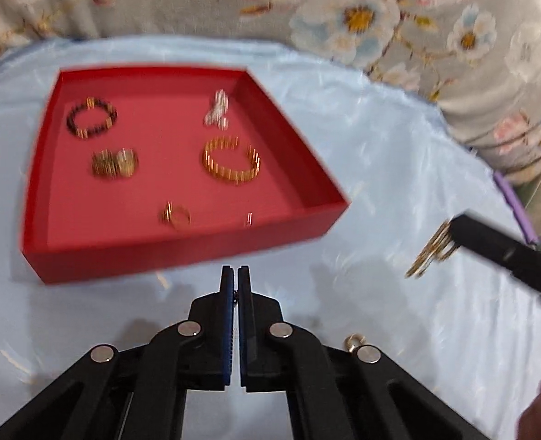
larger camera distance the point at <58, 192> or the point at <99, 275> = point at <58, 192>
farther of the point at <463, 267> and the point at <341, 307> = point at <463, 267>
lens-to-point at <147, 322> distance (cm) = 16.3
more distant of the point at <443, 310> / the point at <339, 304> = point at <443, 310>
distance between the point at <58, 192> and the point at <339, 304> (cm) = 25.5
